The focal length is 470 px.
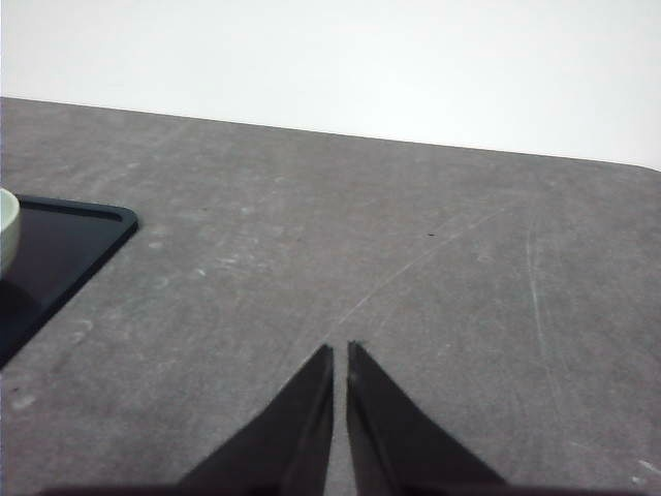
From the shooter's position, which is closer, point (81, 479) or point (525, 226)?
point (81, 479)

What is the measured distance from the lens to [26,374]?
0.893ft

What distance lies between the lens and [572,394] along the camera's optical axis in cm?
29.8

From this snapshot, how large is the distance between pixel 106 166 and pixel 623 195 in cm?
63.2

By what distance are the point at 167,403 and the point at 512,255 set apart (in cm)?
32.7

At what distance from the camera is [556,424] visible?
0.276 metres

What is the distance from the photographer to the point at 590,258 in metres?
0.452

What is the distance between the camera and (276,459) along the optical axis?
0.073 metres

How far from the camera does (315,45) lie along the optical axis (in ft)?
2.150

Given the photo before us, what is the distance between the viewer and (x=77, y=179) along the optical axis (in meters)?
0.500

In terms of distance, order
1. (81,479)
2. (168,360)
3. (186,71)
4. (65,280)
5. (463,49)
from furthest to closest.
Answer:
1. (186,71)
2. (463,49)
3. (65,280)
4. (168,360)
5. (81,479)

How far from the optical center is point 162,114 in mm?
723

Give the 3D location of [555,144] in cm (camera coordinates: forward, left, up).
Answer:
(69.8, -32.1, 15.3)

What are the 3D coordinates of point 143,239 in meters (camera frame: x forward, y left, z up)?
(0.410, 0.172, 0.007)

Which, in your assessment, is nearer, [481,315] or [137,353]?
[137,353]

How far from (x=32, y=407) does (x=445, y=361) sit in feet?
0.804

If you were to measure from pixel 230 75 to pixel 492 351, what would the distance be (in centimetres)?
55.1
